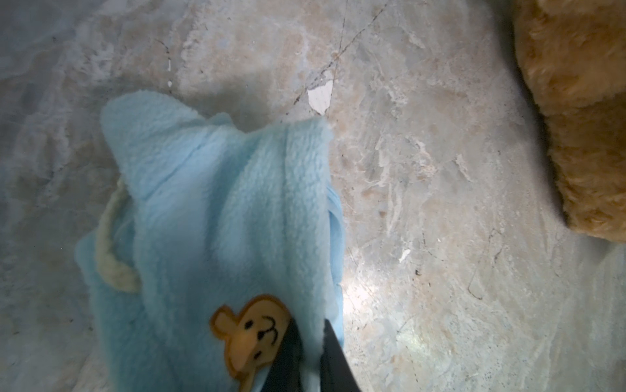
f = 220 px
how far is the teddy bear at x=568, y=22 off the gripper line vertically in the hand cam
11.9 centimetres up

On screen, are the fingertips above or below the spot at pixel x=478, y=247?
Below

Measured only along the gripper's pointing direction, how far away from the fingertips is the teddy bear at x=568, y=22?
Around 10.1 centimetres

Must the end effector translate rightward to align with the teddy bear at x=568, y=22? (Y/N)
Y

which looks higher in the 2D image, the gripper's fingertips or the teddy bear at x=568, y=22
The teddy bear at x=568, y=22

